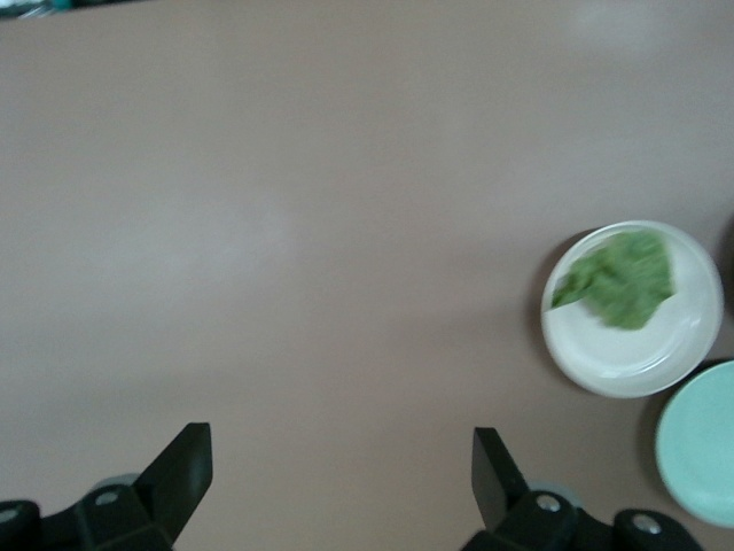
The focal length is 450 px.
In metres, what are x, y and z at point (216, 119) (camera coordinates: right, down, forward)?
(-0.176, -0.183, 0.504)

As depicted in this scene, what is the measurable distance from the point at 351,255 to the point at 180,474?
15.73 inches

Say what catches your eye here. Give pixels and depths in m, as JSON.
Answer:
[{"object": "lettuce", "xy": [619, 279], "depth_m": 0.501}, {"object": "beige plate", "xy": [619, 370], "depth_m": 0.516}]

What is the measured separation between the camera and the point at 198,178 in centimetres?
50.9

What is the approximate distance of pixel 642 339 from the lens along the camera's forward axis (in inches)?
20.29

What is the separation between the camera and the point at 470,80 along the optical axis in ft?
1.64

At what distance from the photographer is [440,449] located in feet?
1.75

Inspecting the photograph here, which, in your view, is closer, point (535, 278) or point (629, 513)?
point (629, 513)

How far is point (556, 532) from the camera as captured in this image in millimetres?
94

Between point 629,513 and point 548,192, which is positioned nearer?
point 629,513

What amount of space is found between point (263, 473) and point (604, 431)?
0.41 m

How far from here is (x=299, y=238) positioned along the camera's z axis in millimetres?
514

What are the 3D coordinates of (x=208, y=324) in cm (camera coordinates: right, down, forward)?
(-19.1, 5.2, 52.2)

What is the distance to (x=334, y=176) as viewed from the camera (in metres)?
0.51

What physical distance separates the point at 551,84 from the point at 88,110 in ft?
1.73

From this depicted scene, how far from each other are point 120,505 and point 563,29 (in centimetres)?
58.6

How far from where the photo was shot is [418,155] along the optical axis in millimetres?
507
